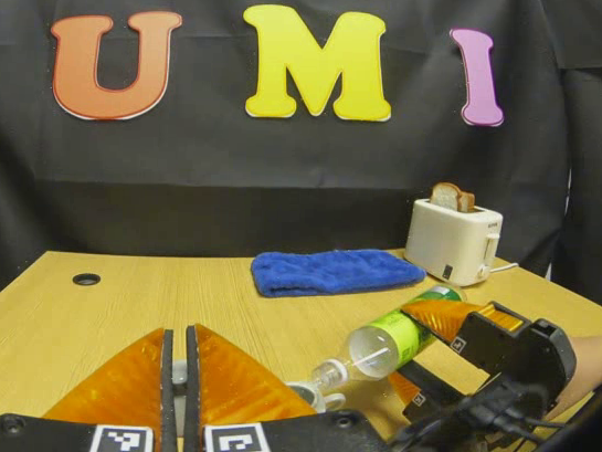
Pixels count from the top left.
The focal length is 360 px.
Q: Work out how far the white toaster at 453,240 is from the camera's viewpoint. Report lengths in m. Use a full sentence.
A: From the lens, the white toaster at 453,240 is about 0.649 m away.
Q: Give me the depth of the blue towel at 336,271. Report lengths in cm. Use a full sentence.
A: In this image, the depth of the blue towel at 336,271 is roughly 66.9 cm.
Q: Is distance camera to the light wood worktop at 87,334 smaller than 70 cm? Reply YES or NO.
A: YES.
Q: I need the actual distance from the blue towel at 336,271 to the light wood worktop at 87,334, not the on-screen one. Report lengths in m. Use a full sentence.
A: The 3D distance between the blue towel at 336,271 and the light wood worktop at 87,334 comes to 0.446 m.
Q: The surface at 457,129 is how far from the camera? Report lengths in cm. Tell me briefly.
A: The surface at 457,129 is at a depth of 81.9 cm.
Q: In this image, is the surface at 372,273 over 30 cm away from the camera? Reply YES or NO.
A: YES.
